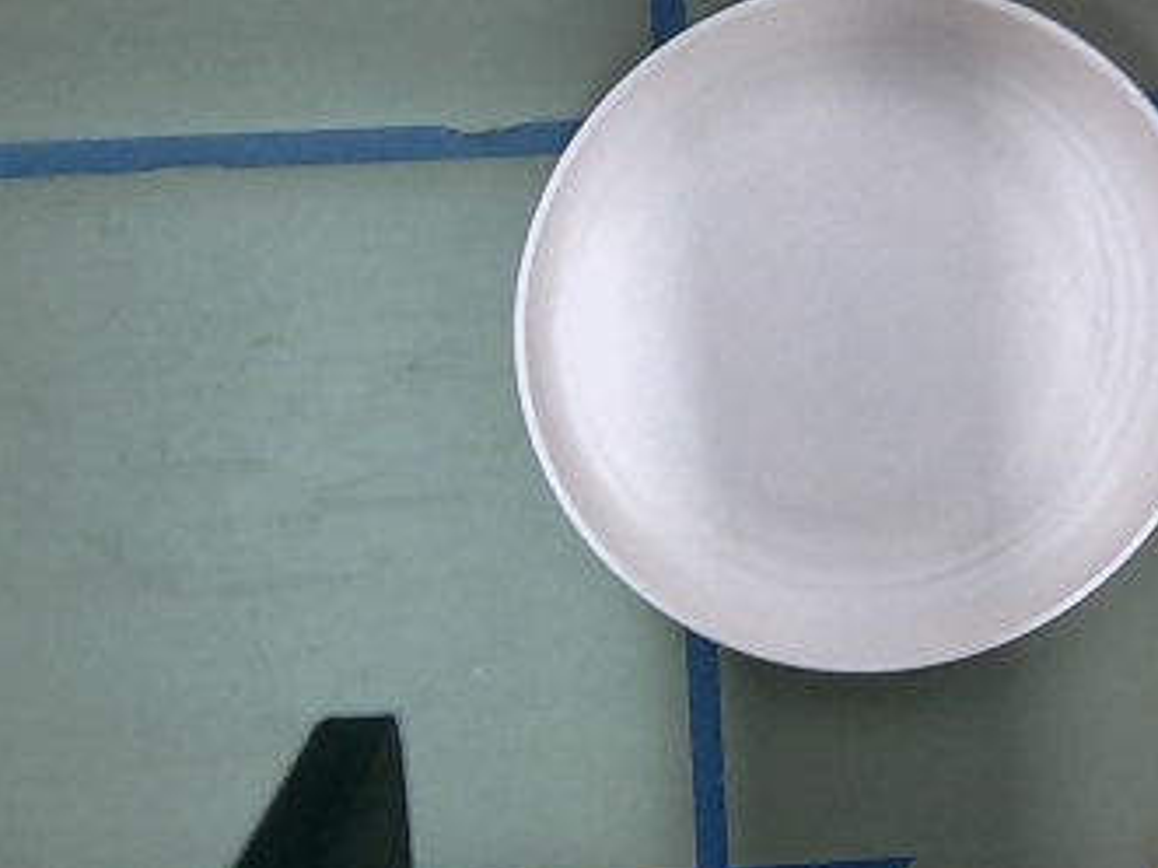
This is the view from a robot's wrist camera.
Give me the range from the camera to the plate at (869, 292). 0.471 m.
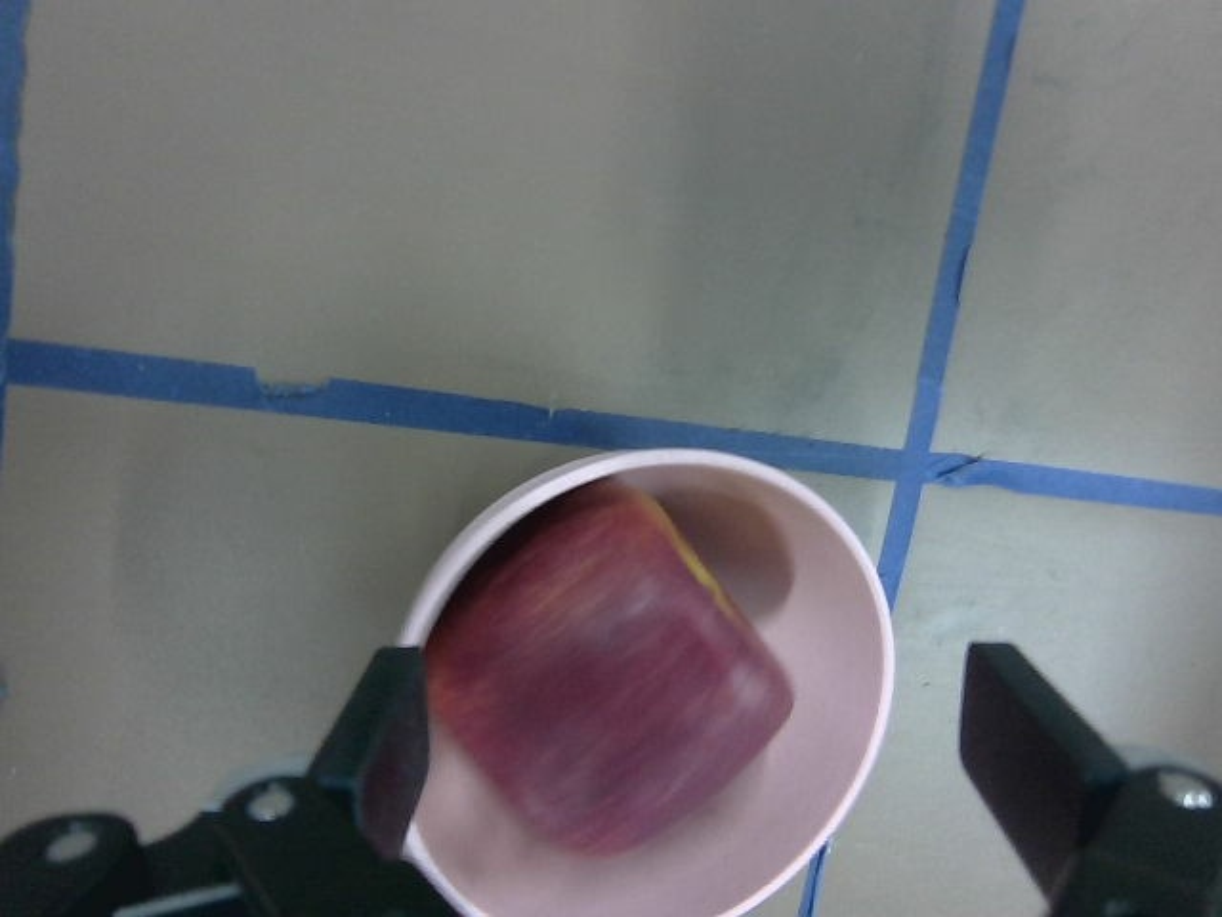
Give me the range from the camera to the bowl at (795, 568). 0.232 m.
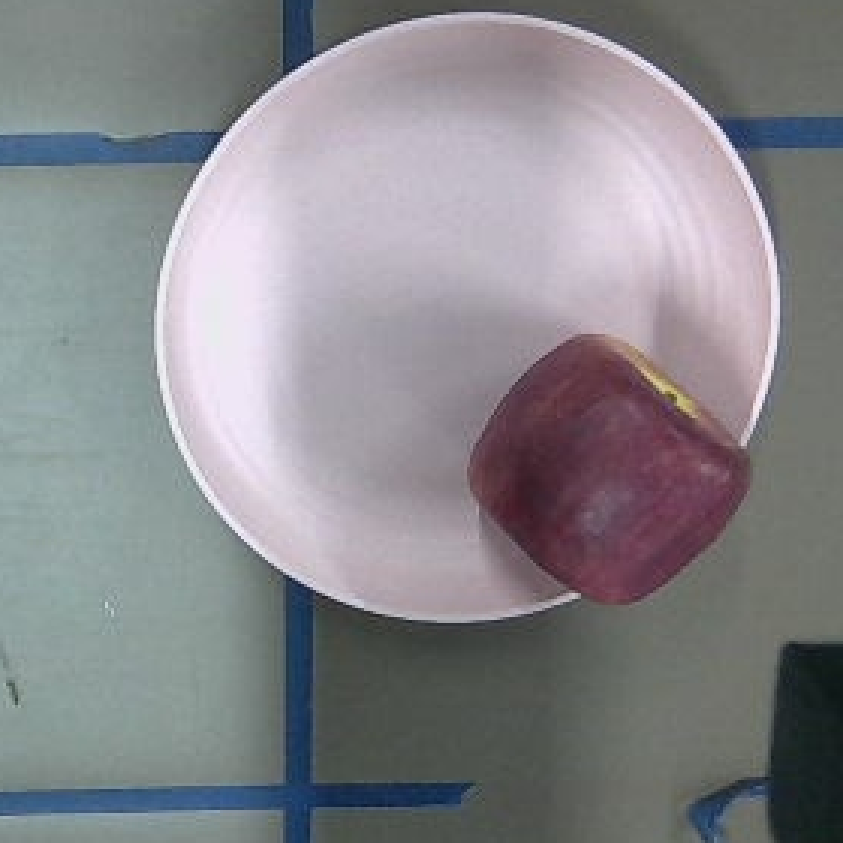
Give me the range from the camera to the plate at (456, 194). 0.455 m.
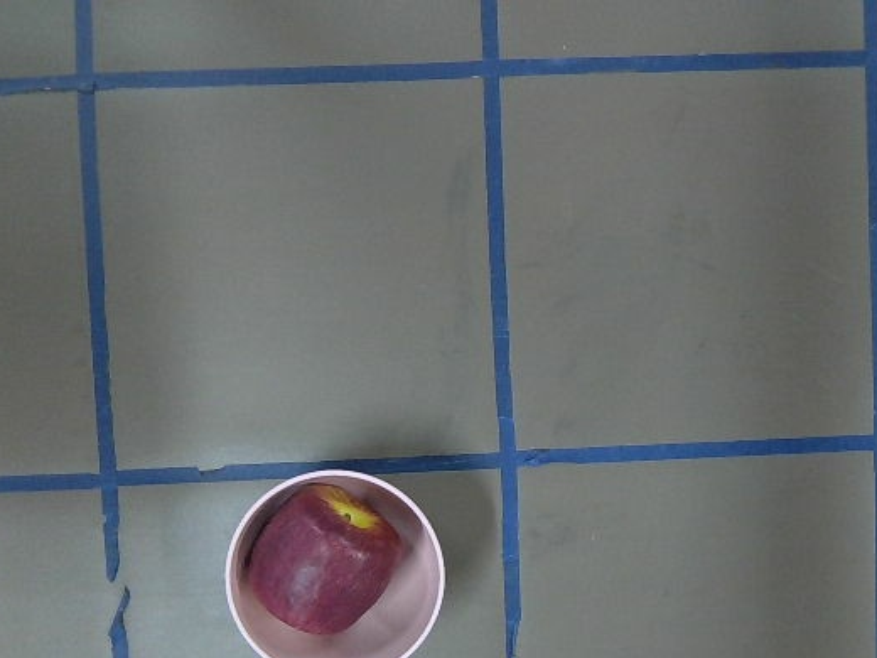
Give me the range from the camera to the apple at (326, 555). 0.438 m.
